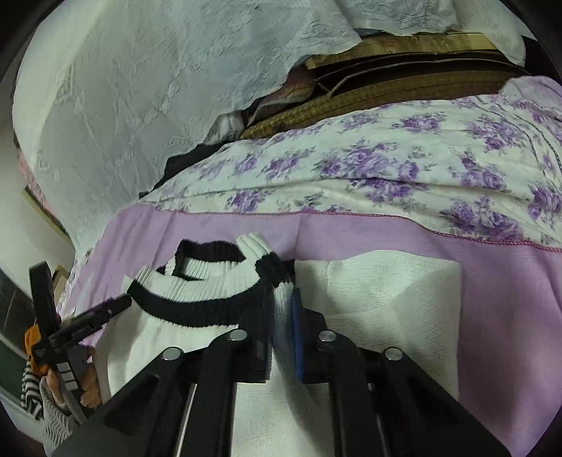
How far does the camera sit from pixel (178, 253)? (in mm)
264 mm

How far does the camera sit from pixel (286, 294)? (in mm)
131 mm

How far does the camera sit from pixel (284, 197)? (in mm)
217 mm

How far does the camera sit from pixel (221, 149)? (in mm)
459 mm

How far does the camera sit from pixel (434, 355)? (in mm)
77 mm

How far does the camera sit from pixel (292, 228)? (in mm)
194 mm

